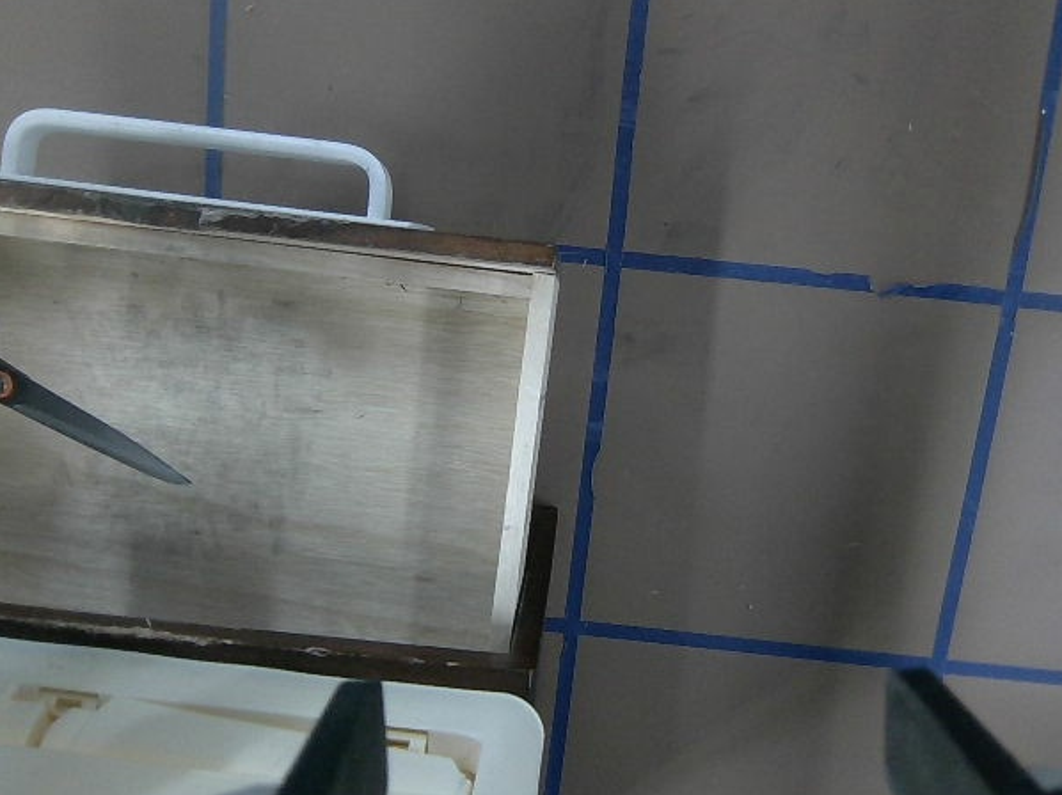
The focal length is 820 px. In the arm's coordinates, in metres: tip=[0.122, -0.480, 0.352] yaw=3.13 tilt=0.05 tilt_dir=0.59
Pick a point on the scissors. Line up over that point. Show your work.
Scissors: at (18, 389)
Where the gripper would land: (615, 411)
Gap right in the picture ≈ -0.220 m
Gap up in the picture ≈ 0.044 m
Picture right, in the arm's axes = (cos(yaw), sin(yaw)) = (cos(3.13), sin(3.13)) = (-1.000, 0.012)
Picture up, in the arm's axes = (-sin(yaw), cos(yaw)) = (-0.012, -1.000)
Move = gap right × picture right + gap up × picture up = -0.220 × (-1.000, 0.012) + 0.044 × (-0.012, -1.000) = (0.219, -0.047) m
New position = tip + move = (0.122, -0.480) + (0.219, -0.047) = (0.341, -0.527) m
Length of the move = √(0.219² + (-0.047)²) = 0.224 m
Lined up before moving (within 0.02 m)? 0.224 ≥ 0.02, so no
